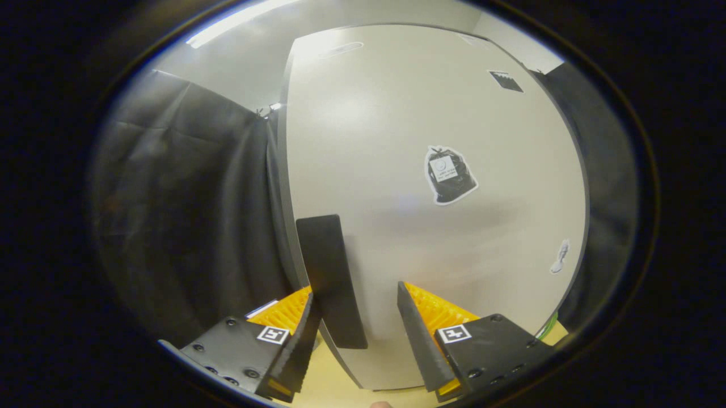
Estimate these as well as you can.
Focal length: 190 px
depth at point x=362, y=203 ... 16.0 centimetres
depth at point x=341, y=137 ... 16.3 centimetres
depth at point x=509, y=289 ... 14.9 centimetres
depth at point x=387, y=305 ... 15.7 centimetres
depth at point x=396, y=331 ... 15.6 centimetres
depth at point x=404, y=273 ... 15.6 centimetres
